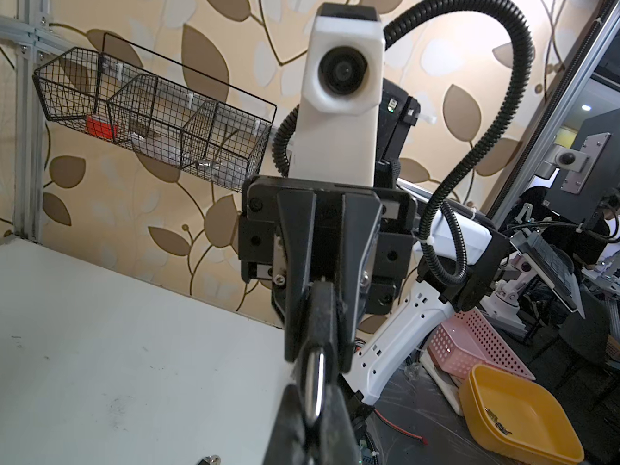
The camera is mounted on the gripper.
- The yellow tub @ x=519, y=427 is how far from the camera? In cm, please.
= 73.7
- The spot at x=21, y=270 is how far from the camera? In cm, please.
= 64.0
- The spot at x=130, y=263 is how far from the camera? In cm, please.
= 80.7
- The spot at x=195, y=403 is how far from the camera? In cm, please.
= 53.8
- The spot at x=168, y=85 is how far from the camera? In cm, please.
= 62.6
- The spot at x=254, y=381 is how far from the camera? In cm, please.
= 61.7
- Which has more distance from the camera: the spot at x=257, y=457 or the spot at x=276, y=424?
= spot at x=257, y=457
